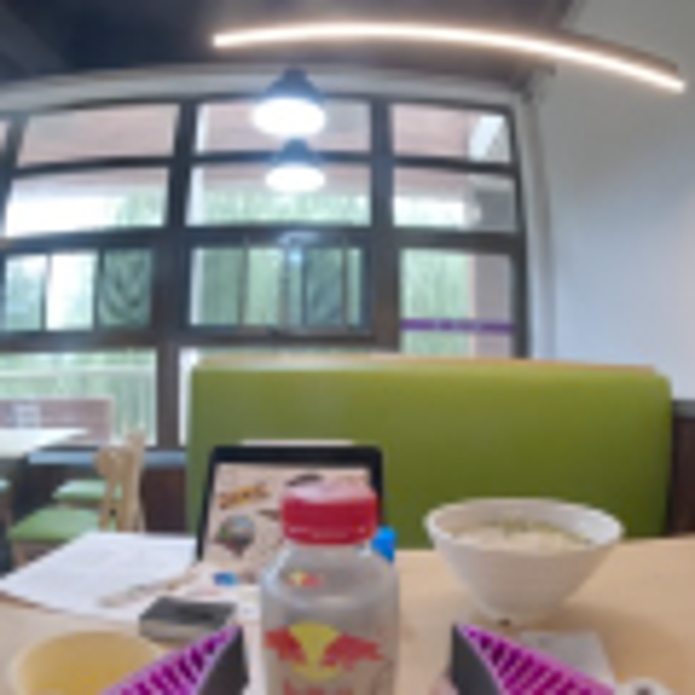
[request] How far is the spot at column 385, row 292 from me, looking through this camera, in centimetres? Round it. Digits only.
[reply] 321
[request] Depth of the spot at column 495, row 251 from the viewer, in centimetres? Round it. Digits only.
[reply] 333
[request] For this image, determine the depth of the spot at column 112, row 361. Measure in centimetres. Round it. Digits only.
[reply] 292
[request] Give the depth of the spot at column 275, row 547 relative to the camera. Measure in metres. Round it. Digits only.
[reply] 0.61
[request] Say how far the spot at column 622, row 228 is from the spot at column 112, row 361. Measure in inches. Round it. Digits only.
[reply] 116
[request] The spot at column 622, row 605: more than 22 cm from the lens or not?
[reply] Yes.
